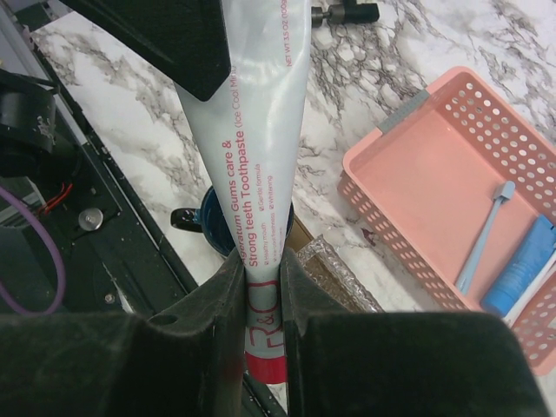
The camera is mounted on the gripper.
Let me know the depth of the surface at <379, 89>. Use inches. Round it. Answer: Approximately 19 in
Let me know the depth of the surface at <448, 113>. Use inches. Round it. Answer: Approximately 18 in
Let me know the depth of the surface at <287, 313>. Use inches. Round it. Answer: Approximately 3 in
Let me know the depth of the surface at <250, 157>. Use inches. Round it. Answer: Approximately 4 in
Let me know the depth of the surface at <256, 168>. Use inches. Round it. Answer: Approximately 4 in
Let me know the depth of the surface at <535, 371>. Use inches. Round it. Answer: Approximately 13 in
